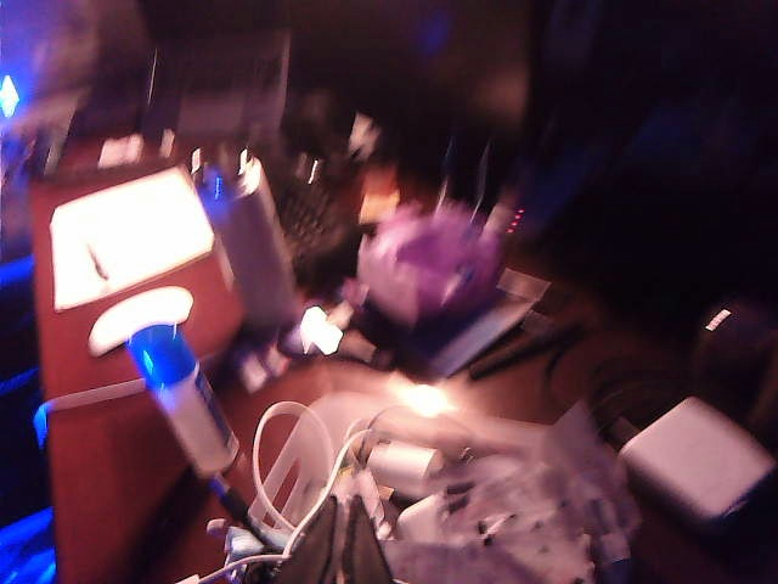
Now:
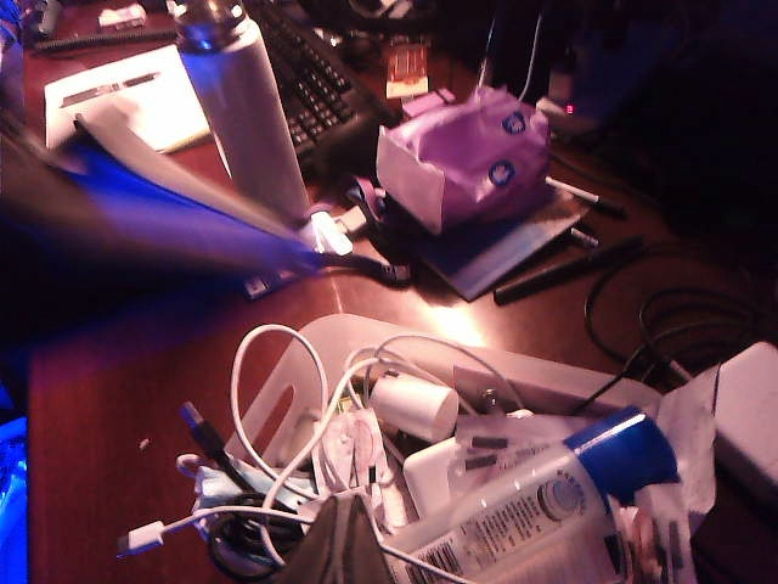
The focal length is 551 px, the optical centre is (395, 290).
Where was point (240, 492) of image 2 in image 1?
[263, 546]
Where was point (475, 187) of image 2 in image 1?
[443, 287]
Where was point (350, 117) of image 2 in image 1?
[333, 228]
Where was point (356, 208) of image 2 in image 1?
[344, 303]
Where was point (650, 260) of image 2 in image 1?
[596, 336]
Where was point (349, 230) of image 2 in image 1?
[339, 321]
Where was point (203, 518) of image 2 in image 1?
[235, 569]
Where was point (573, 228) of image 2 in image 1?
[529, 312]
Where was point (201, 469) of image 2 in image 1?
[230, 528]
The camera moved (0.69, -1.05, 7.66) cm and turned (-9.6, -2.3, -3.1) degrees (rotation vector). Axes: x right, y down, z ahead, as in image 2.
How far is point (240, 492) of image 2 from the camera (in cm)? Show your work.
In image 1: (263, 546)
Lens distortion: small
With the camera's turn undone = (263, 546) rotated by (9.6, 2.3, 3.1) degrees = (283, 433)
Shift in y = 433 - 492 = -59 px
Pixels from centre = 433 - 290 = 143 px
Depth = (focal length * move down - pixels from centre * move ahead) / shift = (551 * (-1.05) - 143 * 7.66) / (-59) = (-578.55 - 1095.38) / (-59) = -1673.93 / (-59) = 28.4 cm
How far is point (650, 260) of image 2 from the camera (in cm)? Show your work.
In image 1: (596, 336)
Lens distortion: small
With the camera's turn undone = (596, 336) rotated by (9.6, 2.3, 3.1) degrees = (621, 255)
Shift in x = 621 - 650 = -29 px
Pixels from centre = 621 - 395 = 226 px
Depth = (focal length * move right - pixels from centre * move ahead) / shift = (551 * 0.69 - 226 * 7.66) / (-29) = (380.19 - 1731.16) / (-29) = -1350.97 / (-29) = 46.6 cm
